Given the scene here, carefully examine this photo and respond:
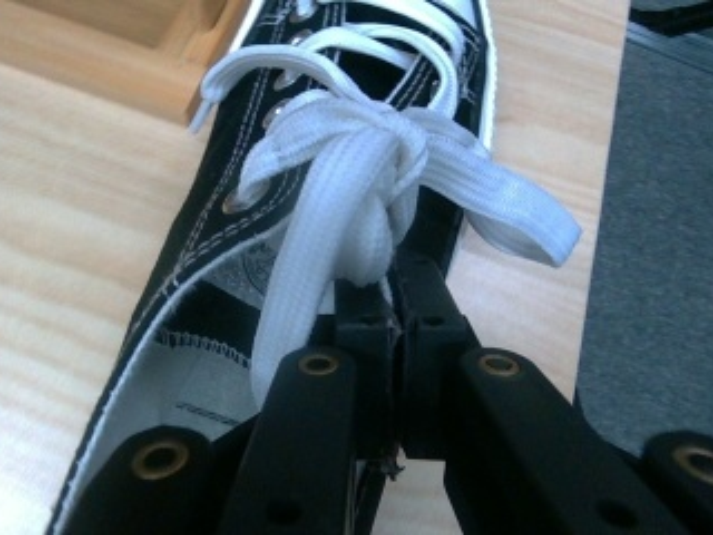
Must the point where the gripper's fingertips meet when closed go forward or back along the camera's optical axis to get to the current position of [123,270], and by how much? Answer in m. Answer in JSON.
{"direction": "forward", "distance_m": 0.042}

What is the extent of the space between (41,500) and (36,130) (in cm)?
12.1

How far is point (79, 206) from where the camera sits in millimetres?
158

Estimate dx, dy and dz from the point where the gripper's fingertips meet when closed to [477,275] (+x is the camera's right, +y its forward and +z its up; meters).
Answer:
(0.040, 0.062, 0.004)

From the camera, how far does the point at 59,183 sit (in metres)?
0.16

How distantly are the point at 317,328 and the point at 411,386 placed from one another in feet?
0.07

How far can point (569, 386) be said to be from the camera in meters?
0.17

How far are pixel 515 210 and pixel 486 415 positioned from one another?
2.39 inches

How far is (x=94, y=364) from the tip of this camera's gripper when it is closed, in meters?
0.09

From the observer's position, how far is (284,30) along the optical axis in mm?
170

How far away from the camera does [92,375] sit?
0.474 ft

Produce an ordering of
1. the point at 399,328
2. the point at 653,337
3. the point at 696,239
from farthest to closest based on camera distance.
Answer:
the point at 696,239 > the point at 653,337 > the point at 399,328

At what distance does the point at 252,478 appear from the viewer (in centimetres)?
5.1

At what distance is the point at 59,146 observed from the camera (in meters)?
0.16

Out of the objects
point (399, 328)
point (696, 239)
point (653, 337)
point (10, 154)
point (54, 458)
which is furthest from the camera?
point (696, 239)

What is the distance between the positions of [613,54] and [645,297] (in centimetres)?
80.5

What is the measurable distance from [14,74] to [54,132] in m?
0.03

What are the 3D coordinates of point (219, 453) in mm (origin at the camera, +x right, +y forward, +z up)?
(-17, 60, -24)

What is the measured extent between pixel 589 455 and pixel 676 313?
101.0cm

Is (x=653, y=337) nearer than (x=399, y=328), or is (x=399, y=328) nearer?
(x=399, y=328)

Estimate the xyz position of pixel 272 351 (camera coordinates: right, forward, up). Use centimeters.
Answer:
(-1.5, 8.9, -1.5)

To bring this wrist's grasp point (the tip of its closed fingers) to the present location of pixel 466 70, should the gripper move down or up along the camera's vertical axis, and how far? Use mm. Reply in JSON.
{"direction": "up", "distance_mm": 75}

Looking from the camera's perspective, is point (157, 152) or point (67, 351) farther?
point (157, 152)

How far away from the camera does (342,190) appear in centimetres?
8.7

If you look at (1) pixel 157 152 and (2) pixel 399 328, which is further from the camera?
(1) pixel 157 152

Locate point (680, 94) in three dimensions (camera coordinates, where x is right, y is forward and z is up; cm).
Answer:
(68.7, 105.8, 36.7)

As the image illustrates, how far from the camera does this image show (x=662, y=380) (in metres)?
0.86
